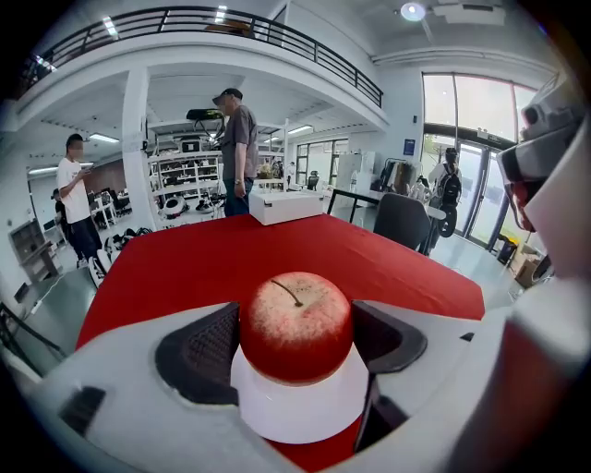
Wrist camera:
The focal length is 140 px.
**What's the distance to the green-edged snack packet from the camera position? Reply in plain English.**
I can't see the green-edged snack packet here.

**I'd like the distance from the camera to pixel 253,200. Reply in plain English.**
The photo places pixel 253,200 at a depth of 442 millimeters.

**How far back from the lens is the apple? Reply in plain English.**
The camera is separated from the apple by 62 millimeters.

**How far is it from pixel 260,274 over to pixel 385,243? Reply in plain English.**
Straight-line distance, pixel 260,274 to pixel 385,243: 335 millimeters.

